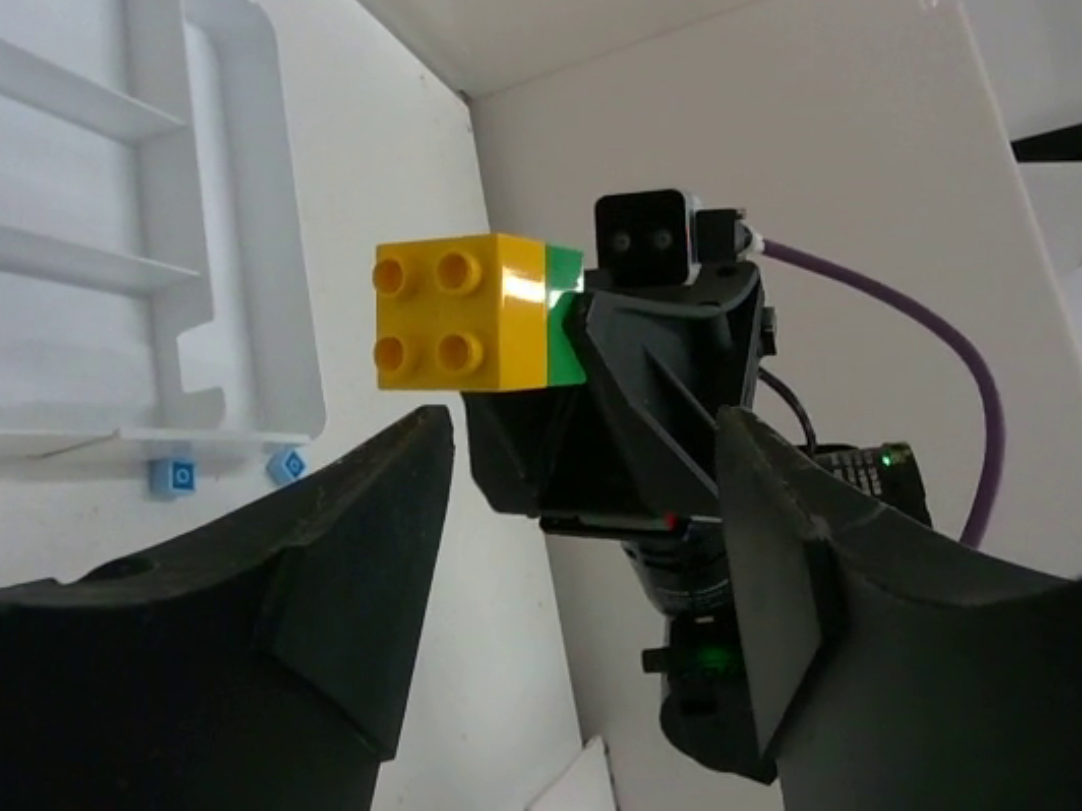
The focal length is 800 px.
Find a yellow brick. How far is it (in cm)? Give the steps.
Pixel: (460, 301)
Endpoints: (377, 312), (546, 312)
Span in pixels = 546 - 377 = 169 px
Actual span ≈ 3.6 cm
Distance from the camera = focal length · actual span / span in pixels = 800 · 3.6 / 169 = 17.0 cm
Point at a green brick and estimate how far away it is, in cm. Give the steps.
Pixel: (564, 261)
Endpoints: (564, 248), (566, 384)
Span in pixels = √((566 - 564)² + (384 - 248)²) = 136 px
Actual span ≈ 3.2 cm
Distance from the camera = focal length · actual span / span in pixels = 800 · 3.2 / 136 = 18.8 cm
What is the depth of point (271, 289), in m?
0.451
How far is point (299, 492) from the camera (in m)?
0.098
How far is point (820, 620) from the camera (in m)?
0.077
